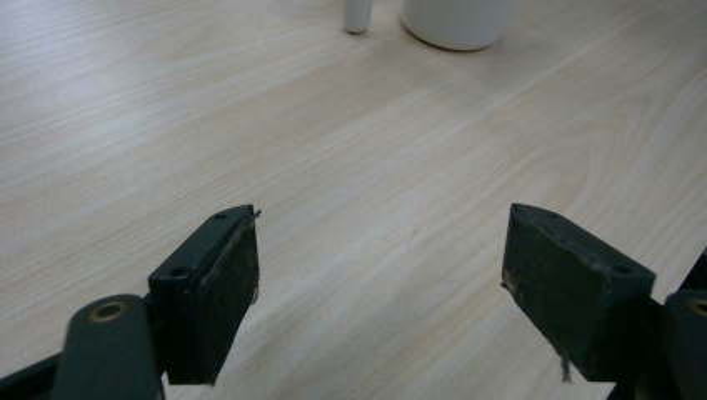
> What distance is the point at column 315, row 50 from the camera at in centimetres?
About 21.3 cm
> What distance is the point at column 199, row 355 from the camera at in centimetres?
About 6.4 cm
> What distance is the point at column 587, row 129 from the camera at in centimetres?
About 19.5 cm
